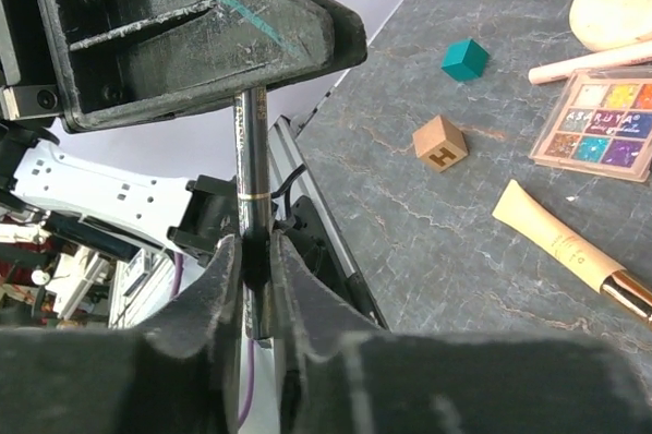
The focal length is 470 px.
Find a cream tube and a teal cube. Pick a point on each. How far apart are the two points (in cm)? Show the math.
Cream tube: pixel (520, 212), depth ≈ 31.1 cm
Teal cube: pixel (466, 57), depth ≈ 40.7 cm
Gap in the image plane ≈ 13.1 cm
Depth gap = 40.7 - 31.1 = 9.6 cm
Straight-line distance = √(gap in the image plane² + depth gap²) = √(13.1² + 9.6²) = 16.2 cm
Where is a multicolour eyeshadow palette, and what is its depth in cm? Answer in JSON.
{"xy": [610, 119], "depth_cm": 28.9}
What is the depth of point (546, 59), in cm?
36.4
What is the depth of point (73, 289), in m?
1.310
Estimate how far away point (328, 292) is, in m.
0.097
